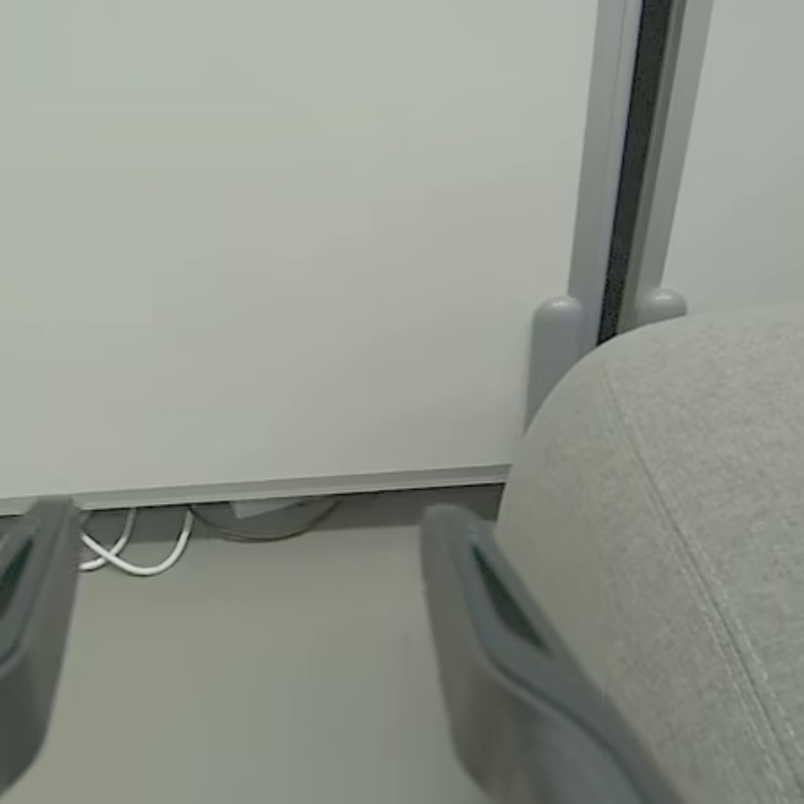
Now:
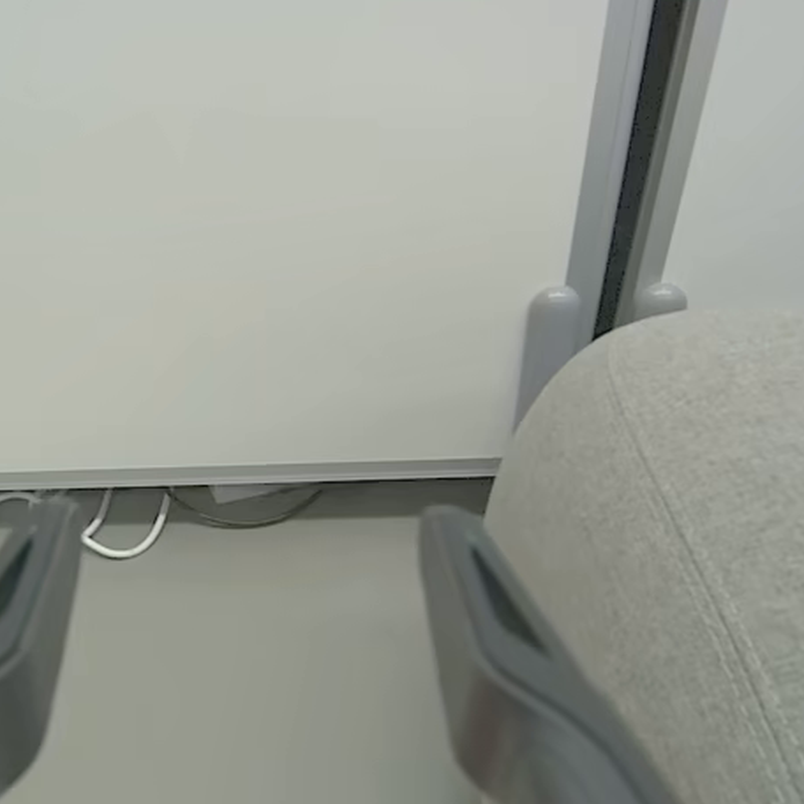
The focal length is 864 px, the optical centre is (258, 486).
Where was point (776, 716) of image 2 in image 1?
[765, 691]
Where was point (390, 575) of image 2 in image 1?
[398, 581]
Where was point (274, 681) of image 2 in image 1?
[299, 689]
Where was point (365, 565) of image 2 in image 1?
[377, 573]
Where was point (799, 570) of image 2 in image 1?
[785, 557]
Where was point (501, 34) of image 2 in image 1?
[494, 59]
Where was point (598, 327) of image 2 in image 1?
[601, 335]
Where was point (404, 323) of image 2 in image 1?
[412, 337]
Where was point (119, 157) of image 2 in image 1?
[133, 191]
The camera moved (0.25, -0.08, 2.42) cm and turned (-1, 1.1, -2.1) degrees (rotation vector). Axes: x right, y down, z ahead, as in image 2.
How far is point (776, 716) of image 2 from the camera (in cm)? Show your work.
Same point in image 1: (765, 691)
Lens distortion: too large to triangulate
Depth ≈ 22.3 cm
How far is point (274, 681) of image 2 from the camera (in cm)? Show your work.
Same point in image 1: (299, 689)
Lens distortion: small
With the camera's turn undone = (299, 689) rotated by (1, -1.1, 2.1) degrees = (275, 674)
Parallax in y = 674 − 681 = -7 px, too small to triangulate
Depth ≈ 67.8 cm
